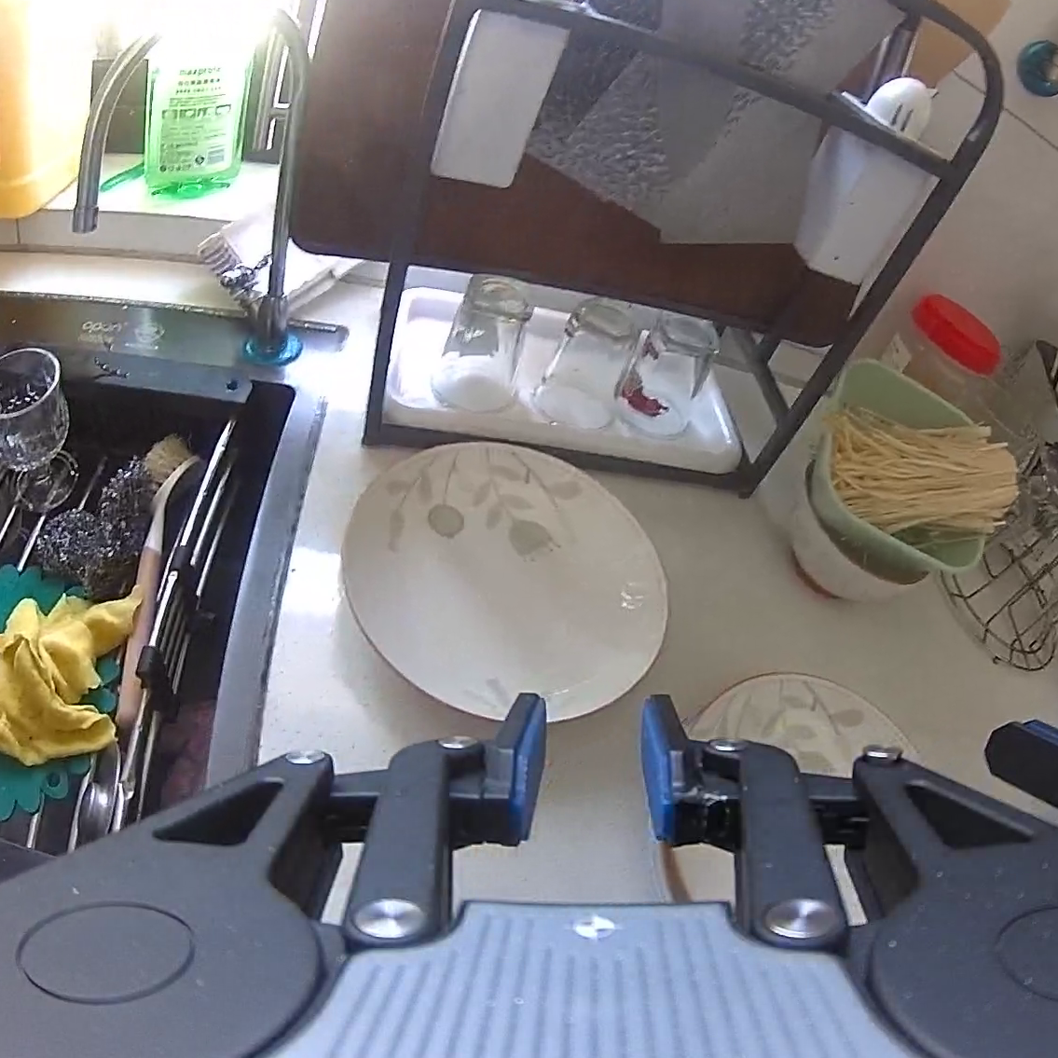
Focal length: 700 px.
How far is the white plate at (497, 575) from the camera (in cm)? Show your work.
Real span ~ 18.7 cm
Edge pixels: (350, 522), (660, 643)
Span in the image = sqrt((660 - 350)**2 + (643 - 522)**2) = 333 px
Depth = focal length * real span / span in the image = 700 * 18.7 / 333 = 39.3 cm
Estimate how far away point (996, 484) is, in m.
0.425
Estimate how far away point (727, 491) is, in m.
0.548
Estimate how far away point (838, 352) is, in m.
0.440
